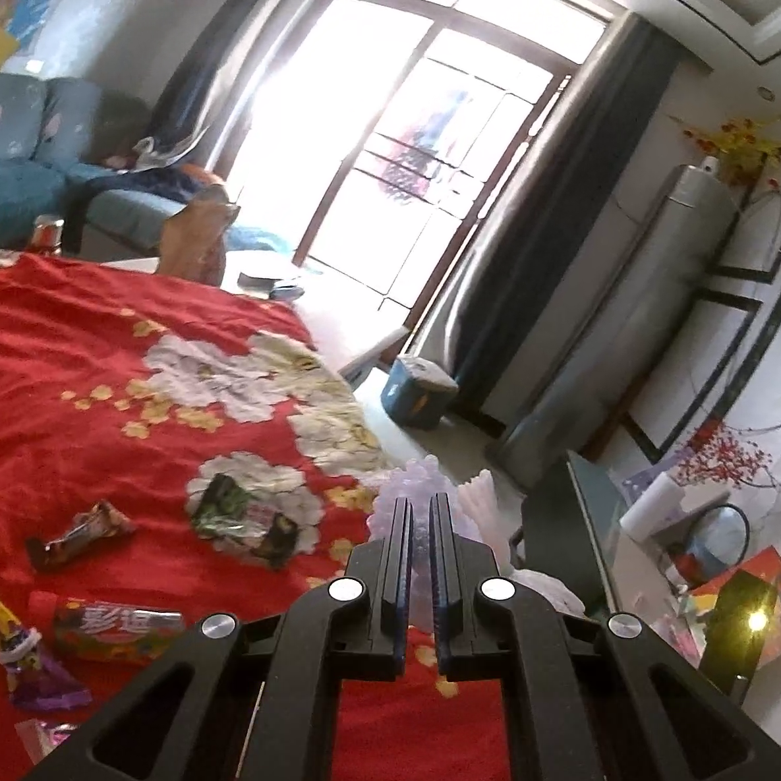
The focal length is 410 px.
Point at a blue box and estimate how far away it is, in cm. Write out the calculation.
Position in the image: (416, 392)
Endpoints: (388, 376), (445, 412)
Apparent span = sqrt((445 - 388)^2 + (412 - 376)^2) = 67 px
Real span ≈ 31.0 cm
Depth = focal length * real span / apparent span = 410 * 31.0 / 67 = 189.7 cm
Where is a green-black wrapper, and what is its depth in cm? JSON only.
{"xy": [238, 520], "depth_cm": 25.9}
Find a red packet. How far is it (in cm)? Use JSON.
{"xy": [116, 629], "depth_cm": 13.9}
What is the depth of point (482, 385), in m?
2.088
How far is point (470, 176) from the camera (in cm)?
198.5
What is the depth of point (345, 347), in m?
1.112
